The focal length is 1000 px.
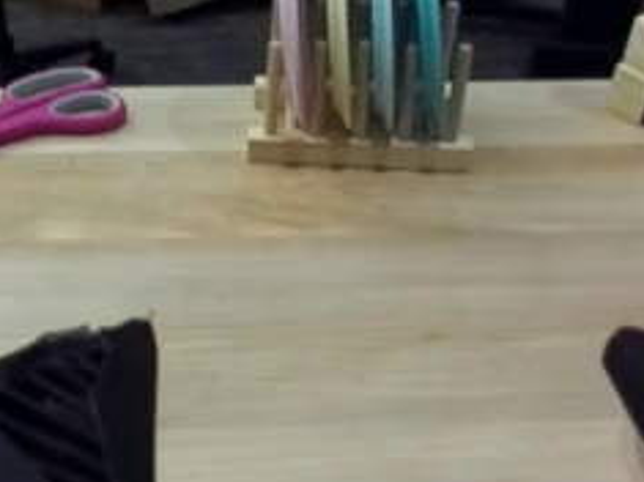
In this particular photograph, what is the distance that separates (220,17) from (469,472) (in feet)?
9.54

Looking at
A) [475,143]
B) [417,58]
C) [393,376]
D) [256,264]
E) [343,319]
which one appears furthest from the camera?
[475,143]

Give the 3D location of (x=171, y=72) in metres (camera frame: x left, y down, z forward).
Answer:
(0.429, -0.479, 2.824)

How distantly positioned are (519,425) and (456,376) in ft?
0.11

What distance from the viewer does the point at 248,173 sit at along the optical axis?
57.4 centimetres

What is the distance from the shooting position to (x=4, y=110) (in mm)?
587

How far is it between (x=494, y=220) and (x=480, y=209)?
11 mm

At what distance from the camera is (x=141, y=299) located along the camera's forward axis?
1.541ft

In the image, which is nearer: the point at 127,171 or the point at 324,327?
the point at 324,327

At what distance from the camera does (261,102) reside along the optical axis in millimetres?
605

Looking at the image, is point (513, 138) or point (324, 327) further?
point (513, 138)

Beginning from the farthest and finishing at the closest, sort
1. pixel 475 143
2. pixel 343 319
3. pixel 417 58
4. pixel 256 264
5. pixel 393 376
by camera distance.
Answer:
pixel 475 143 > pixel 417 58 > pixel 256 264 > pixel 343 319 > pixel 393 376

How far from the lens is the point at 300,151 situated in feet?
1.91

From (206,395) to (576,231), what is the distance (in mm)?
232

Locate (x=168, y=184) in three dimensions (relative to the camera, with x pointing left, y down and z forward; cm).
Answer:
(8.6, -3.2, 55.6)

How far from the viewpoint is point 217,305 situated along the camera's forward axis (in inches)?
18.54

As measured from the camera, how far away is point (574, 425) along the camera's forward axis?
42.7cm

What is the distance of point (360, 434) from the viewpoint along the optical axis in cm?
41.0

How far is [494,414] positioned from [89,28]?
282.8 centimetres

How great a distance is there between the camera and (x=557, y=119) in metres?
0.66

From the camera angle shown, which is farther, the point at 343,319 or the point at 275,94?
the point at 275,94

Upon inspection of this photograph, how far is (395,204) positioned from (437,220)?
0.03 m

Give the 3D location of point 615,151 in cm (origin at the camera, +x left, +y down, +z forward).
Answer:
(-16.9, -5.1, 62.4)
